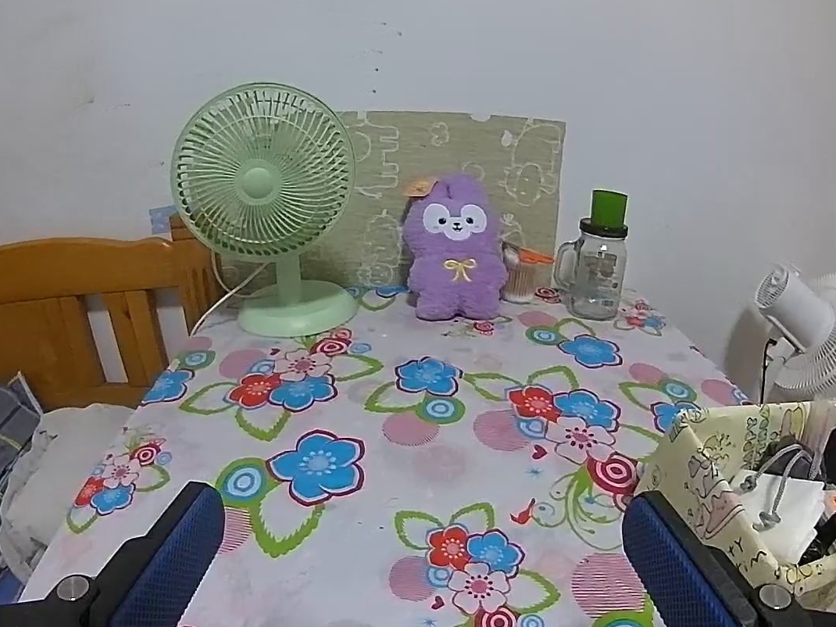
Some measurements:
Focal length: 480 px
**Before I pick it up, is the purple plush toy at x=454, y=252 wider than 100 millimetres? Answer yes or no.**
Yes

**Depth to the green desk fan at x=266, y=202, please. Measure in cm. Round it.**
It's 49 centimetres away.

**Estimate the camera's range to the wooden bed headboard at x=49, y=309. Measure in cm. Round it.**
I'd say 71 centimetres.

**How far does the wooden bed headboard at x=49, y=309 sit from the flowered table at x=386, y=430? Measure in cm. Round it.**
Looks like 74 centimetres.

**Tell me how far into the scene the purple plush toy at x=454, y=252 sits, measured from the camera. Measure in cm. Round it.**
64 centimetres or so.

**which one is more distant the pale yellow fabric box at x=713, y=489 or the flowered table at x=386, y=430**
That's the flowered table.

